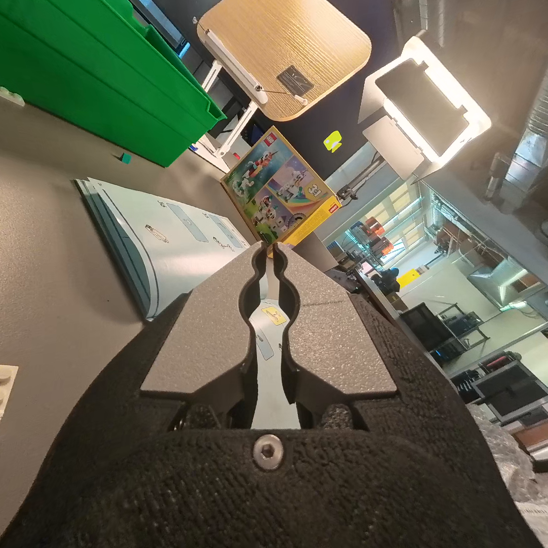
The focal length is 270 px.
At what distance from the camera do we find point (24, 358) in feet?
0.353

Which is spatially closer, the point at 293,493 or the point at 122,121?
the point at 293,493

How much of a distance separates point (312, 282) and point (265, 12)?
2.294ft

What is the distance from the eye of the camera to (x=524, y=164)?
2.982m

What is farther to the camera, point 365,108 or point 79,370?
point 365,108

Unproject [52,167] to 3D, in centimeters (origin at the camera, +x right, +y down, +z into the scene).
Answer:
(-16.0, -7.7, 18.8)

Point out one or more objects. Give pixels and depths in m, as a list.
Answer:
- wooden board [285, 41]: 0.518 m
- glowing light panel [425, 101]: 0.459 m

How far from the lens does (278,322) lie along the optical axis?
26.3 cm

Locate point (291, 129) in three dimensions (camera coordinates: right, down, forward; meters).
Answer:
(0.114, -0.983, 1.774)

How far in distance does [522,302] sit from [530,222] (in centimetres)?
178.6

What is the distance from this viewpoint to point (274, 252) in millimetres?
125

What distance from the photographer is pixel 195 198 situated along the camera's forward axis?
36.2cm

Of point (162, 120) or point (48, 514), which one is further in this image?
point (162, 120)

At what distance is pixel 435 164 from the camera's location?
51.8 centimetres

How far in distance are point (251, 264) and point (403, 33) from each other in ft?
7.167

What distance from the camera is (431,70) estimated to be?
1.481 feet

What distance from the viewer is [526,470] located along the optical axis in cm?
40.5

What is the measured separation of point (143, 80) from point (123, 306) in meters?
0.217
